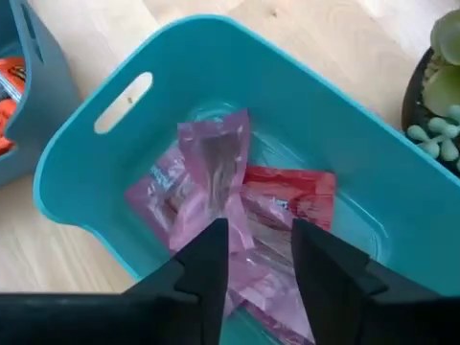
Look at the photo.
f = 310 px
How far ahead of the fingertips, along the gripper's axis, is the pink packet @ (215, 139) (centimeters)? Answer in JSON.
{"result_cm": 12.3}
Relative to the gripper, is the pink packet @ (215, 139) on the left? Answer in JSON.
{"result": true}
